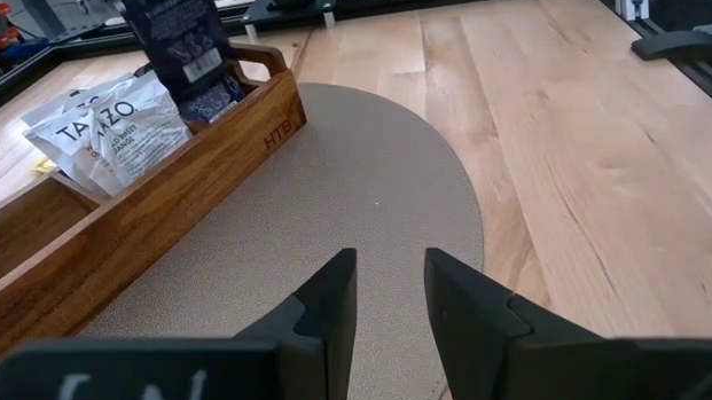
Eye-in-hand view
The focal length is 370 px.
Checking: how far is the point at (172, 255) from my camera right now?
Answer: About 23.5 cm
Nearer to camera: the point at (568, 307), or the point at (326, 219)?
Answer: The point at (568, 307)
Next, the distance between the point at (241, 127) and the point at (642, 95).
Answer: About 29.6 cm
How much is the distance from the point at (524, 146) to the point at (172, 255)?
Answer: About 24.5 cm
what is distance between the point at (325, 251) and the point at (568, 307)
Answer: About 12.8 cm
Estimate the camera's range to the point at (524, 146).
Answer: About 25.6 cm
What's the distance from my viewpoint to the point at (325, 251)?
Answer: About 21.8 cm
